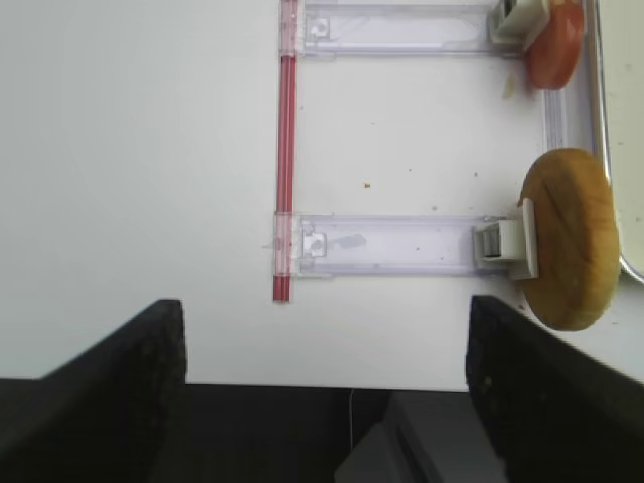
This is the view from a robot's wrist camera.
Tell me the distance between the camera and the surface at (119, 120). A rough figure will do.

Roughly 313 millimeters from the viewpoint.

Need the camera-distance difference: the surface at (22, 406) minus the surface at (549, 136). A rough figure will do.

Estimated -232 millimeters.

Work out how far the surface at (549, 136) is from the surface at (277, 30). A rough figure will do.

My estimate is 183 millimeters.

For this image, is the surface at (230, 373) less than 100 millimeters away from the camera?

No

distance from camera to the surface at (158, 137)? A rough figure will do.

It's about 311 millimeters away.

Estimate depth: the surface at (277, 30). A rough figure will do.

It's about 318 millimeters away.

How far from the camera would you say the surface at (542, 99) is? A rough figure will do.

It's roughly 308 millimeters from the lens.

